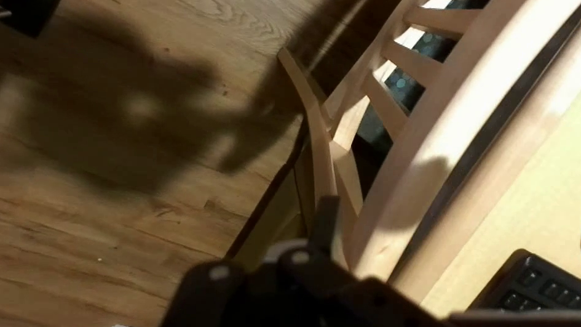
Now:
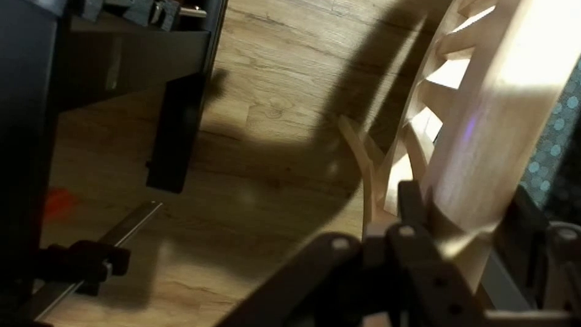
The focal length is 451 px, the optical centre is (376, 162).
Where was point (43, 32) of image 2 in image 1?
out of view
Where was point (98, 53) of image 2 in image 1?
out of view
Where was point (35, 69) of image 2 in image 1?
out of view
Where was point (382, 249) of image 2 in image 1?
on the gripper
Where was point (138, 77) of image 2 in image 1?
out of view
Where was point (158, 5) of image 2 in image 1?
out of view
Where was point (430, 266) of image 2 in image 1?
on the gripper
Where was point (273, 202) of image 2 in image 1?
[144, 79]
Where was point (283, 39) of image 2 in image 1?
out of view
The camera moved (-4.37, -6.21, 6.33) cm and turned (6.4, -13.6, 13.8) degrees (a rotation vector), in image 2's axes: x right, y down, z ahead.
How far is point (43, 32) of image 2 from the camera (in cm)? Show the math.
Same point in image 1: out of view, so can't triangulate
Estimated depth ≈ 24.7 cm
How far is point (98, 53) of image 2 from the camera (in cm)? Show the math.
Same point in image 1: out of view, so can't triangulate
Estimated depth ≈ 47.3 cm
